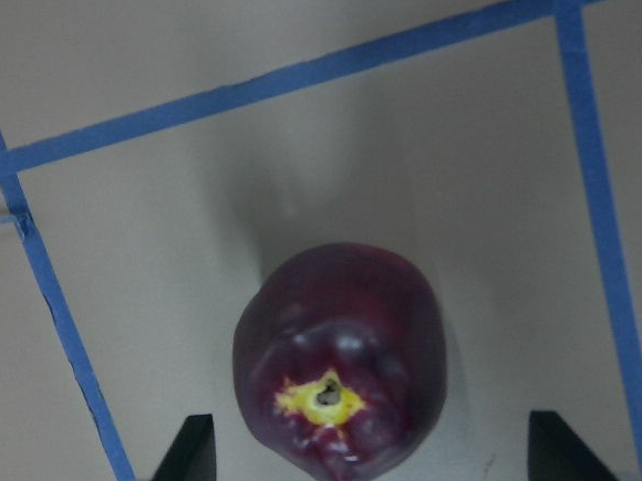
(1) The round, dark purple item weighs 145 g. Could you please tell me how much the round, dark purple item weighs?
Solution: 145 g
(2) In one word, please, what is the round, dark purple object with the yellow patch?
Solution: Fruit
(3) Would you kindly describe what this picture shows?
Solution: A dark purple, round fruit with a yellow patch around its stem end sits on a pale surface marked with blue tape, with two dark gripper tips at the bottom edge.
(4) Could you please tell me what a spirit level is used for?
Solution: A spirit level is used to check whether a surface is perfectly horizontal or vertical.
(5) The point at (245, 303) vs the apple located at (343, 366): is the first one nearer the camera? True or false?
Solution: False
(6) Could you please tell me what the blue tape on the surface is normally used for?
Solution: Marking or masking areas
